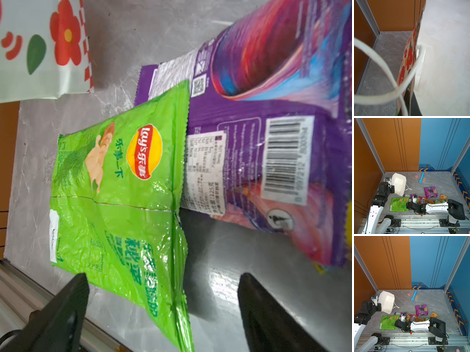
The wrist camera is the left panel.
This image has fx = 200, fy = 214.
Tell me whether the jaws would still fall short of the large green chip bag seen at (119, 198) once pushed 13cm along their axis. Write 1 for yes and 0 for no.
0
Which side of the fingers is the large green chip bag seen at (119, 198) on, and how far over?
left 3.5cm
